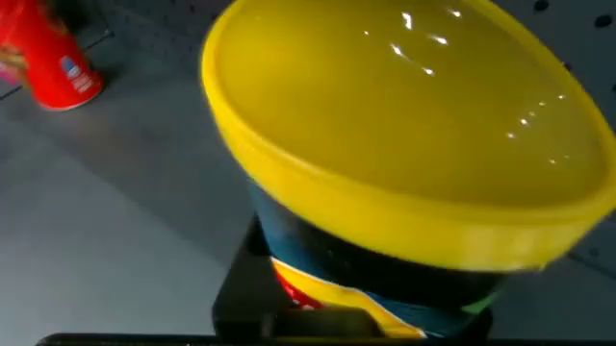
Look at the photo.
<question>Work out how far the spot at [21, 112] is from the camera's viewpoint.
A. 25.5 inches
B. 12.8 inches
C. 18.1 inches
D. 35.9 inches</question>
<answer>B</answer>
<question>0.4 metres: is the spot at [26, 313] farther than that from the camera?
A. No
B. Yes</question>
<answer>A</answer>
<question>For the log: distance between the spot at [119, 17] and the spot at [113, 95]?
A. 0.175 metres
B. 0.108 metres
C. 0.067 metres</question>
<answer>B</answer>
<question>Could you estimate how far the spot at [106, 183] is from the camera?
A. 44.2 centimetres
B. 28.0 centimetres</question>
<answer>B</answer>
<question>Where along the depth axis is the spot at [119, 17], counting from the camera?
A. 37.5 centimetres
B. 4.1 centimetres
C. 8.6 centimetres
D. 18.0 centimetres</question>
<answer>A</answer>
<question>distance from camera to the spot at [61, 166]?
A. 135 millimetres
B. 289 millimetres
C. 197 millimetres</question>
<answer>B</answer>
